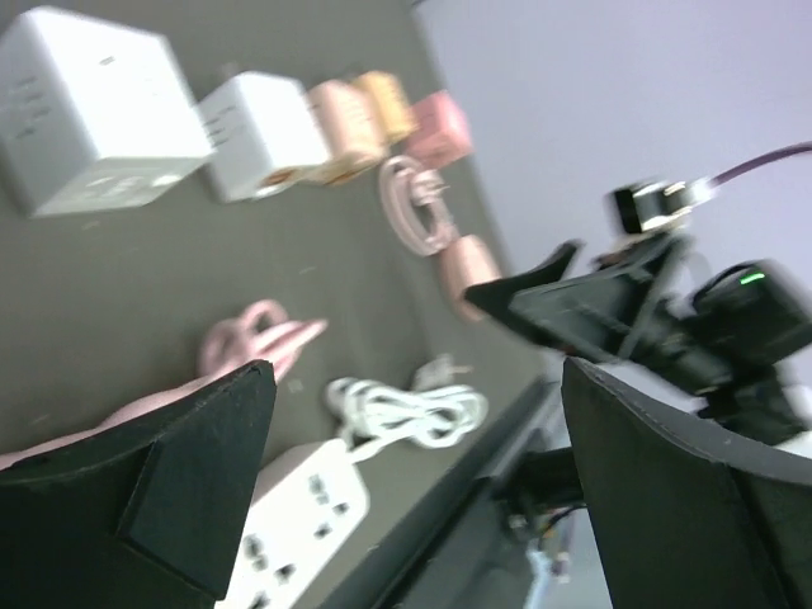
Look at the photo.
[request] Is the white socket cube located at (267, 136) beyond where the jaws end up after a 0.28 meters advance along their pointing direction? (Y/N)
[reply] N
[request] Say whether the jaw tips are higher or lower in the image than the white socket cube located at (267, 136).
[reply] lower
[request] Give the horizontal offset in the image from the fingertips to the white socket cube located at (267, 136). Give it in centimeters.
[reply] left 8.6 centimeters
